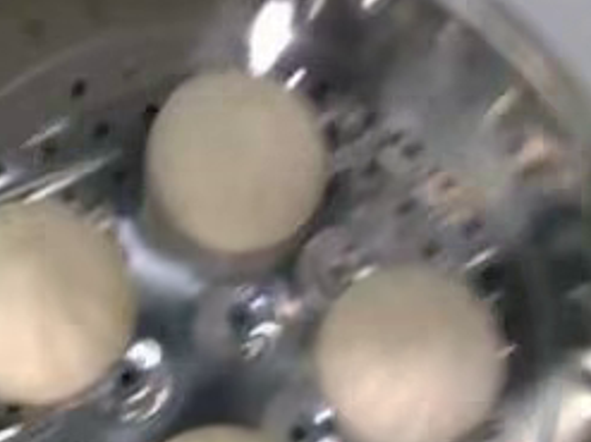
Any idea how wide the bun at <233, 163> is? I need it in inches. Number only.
3

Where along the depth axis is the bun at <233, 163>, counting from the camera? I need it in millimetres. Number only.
304

